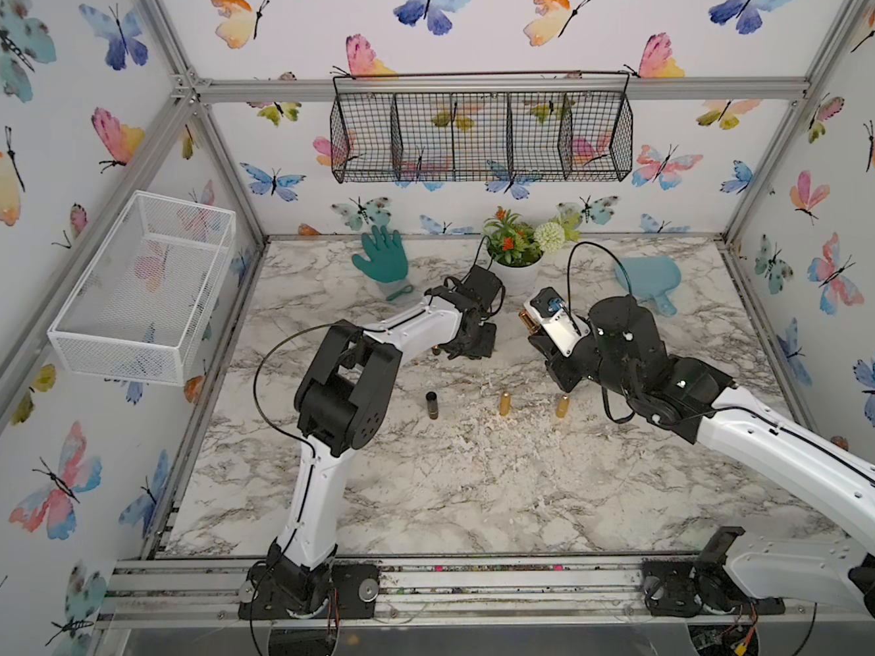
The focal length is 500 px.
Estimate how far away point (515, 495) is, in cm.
84.8
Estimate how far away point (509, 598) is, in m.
0.751
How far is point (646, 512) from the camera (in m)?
0.831
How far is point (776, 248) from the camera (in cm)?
110.7
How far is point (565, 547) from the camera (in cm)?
79.8
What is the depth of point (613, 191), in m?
1.182
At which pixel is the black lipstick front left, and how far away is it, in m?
(433, 408), 0.913 m
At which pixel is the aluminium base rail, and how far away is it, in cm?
(519, 588), 76.7 cm
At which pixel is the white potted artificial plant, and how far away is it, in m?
(504, 232), 1.007 m
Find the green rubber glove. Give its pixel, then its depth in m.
(386, 265), 1.184 m
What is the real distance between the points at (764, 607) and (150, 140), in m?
1.216
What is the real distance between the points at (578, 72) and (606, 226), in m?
0.420
